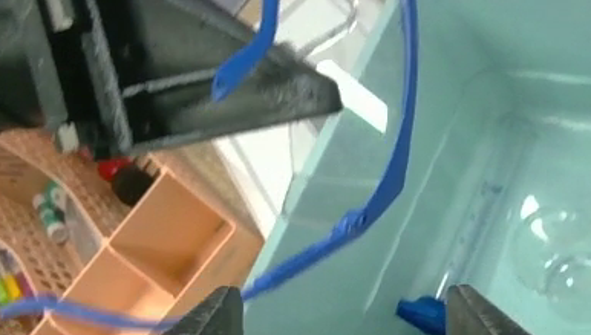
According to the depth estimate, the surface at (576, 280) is 42.1 centimetres from the camera.
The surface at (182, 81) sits 25.9 centimetres from the camera.
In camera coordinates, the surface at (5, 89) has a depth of 27.7 centimetres.
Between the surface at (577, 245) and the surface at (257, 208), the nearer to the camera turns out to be the surface at (577, 245).
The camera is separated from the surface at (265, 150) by 63.2 centimetres.
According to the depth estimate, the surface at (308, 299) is 41.8 centimetres from the camera.
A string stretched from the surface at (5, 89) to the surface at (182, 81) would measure 7.5 centimetres.
